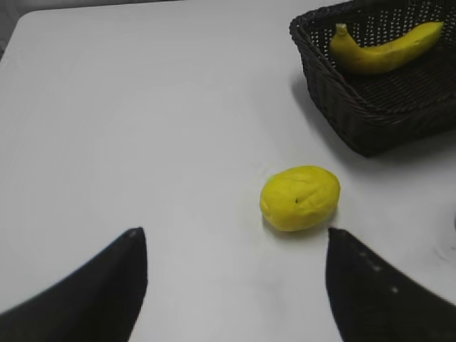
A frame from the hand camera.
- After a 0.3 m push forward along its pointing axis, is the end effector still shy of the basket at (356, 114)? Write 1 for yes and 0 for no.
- 0
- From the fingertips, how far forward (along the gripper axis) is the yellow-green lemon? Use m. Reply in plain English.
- 0.198 m along the approach axis.
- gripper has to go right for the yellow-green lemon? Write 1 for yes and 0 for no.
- 1
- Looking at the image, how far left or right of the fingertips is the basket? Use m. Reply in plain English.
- My estimate is 0.122 m right.
